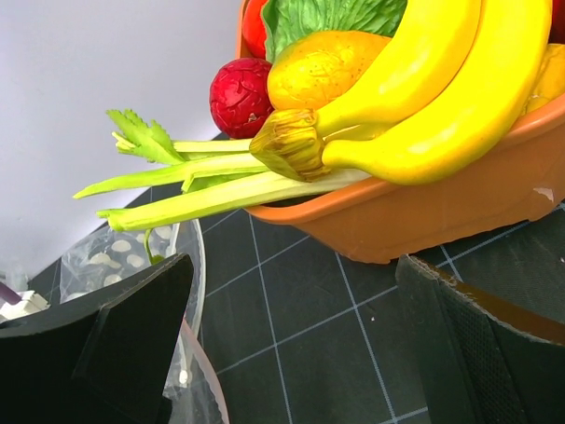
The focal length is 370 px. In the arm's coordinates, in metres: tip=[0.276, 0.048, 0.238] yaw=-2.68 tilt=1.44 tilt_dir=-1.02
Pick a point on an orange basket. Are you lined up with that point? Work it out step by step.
Orange basket: at (374, 221)
Spot straight below the gripper: (445, 357)
Offset right in the image ≈ -0.004 m
Offset up in the image ≈ 0.077 m
Image right, in the arm's axes = (cos(yaw), sin(yaw)) = (cos(-2.68), sin(-2.68)) = (-0.895, -0.445)
Image up, in the arm's axes = (-sin(yaw), cos(yaw)) = (0.445, -0.895)
Move = offset right · image right + offset up · image up = -0.004 · (-0.895, -0.445) + 0.077 · (0.445, -0.895) = (0.038, -0.067) m
New position = tip + move = (0.276, 0.048) + (0.038, -0.067) = (0.314, -0.019) m
Length of the move = √(0.038² + (-0.067)²) = 0.077 m
Lined up (within 0.02 m)? 0.077 ≥ 0.02, so no
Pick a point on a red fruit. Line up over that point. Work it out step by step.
Red fruit: at (241, 107)
Spot straight below the gripper: (445, 357)
Offset right in the image ≈ -0.065 m
Offset up in the image ≈ 0.153 m
Image right, in the arm's axes = (cos(yaw), sin(yaw)) = (cos(-2.68), sin(-2.68)) = (-0.895, -0.445)
Image up, in the arm's axes = (-sin(yaw), cos(yaw)) = (0.445, -0.895)
Move = offset right · image right + offset up · image up = -0.065 · (-0.895, -0.445) + 0.153 · (0.445, -0.895) = (0.126, -0.108) m
New position = tip + move = (0.276, 0.048) + (0.126, -0.108) = (0.402, -0.060) m
Length of the move = √(0.126² + (-0.108)²) = 0.166 m
Lined up to begin with (within 0.02 m)? 0.166 ≥ 0.02, so no
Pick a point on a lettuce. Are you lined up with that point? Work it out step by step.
Lettuce: at (289, 19)
Spot straight below the gripper: (445, 357)
Offset right in the image ≈ -0.019 m
Offset up in the image ≈ 0.222 m
Image right, in the arm's axes = (cos(yaw), sin(yaw)) = (cos(-2.68), sin(-2.68)) = (-0.895, -0.445)
Image up, in the arm's axes = (-sin(yaw), cos(yaw)) = (0.445, -0.895)
Move = offset right · image right + offset up · image up = -0.019 · (-0.895, -0.445) + 0.222 · (0.445, -0.895) = (0.116, -0.190) m
New position = tip + move = (0.276, 0.048) + (0.116, -0.190) = (0.392, -0.142) m
Length of the move = √(0.116² + (-0.190)²) = 0.223 m
Lined up (within 0.02 m)? 0.223 ≥ 0.02, so no
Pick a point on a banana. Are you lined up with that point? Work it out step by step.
Banana: at (454, 130)
Spot straight below the gripper: (445, 357)
Offset right in the image ≈ 0.070 m
Offset up in the image ≈ 0.058 m
Image right, in the arm's axes = (cos(yaw), sin(yaw)) = (cos(-2.68), sin(-2.68)) = (-0.895, -0.445)
Image up, in the arm's axes = (-sin(yaw), cos(yaw)) = (0.445, -0.895)
Move = offset right · image right + offset up · image up = 0.070 · (-0.895, -0.445) + 0.058 · (0.445, -0.895) = (-0.037, -0.083) m
New position = tip + move = (0.276, 0.048) + (-0.037, -0.083) = (0.239, -0.035) m
Length of the move = √((-0.037)² + (-0.083)²) = 0.091 m
Lined up (within 0.02 m)? 0.091 ≥ 0.02, so no
